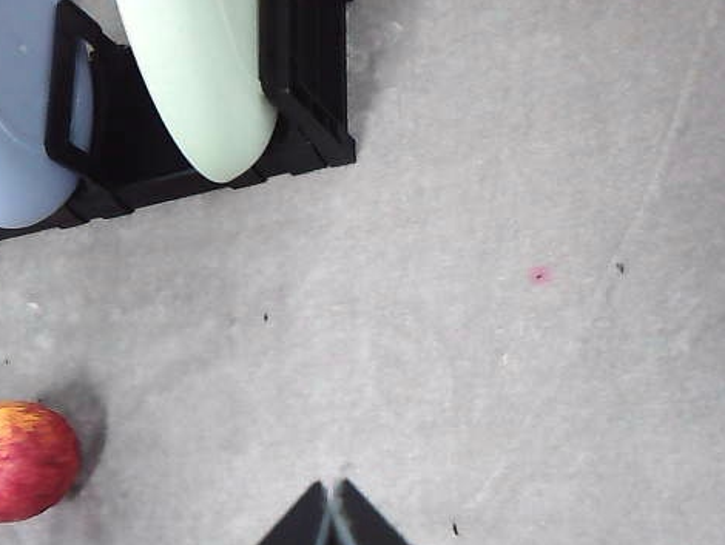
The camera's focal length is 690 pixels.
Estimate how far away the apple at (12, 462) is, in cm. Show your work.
True size ≈ 7.2 cm
Endpoints: (12, 402), (12, 522)
Size in the image = 522 - 402 = 120 px
Distance from the camera = focal length · true size / size in the image = 690 · 7.2 / 120 = 41.4 cm
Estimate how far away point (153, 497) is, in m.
0.43
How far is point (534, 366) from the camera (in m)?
0.34
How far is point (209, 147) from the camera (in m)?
0.32
